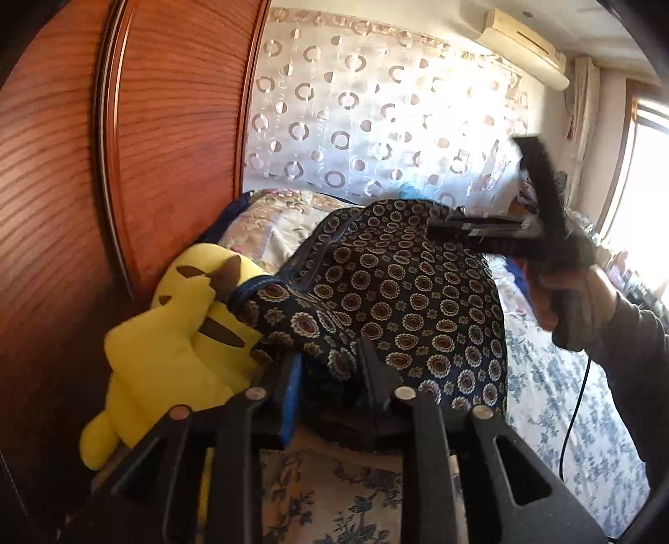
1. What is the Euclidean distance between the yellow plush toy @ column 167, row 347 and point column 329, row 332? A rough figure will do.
About 192 millimetres
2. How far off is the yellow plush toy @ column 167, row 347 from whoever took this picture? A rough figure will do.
About 214 millimetres
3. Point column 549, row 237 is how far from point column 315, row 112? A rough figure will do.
About 1831 millimetres
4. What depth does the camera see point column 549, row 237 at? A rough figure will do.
About 141 millimetres
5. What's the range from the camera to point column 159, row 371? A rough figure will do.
About 191 millimetres
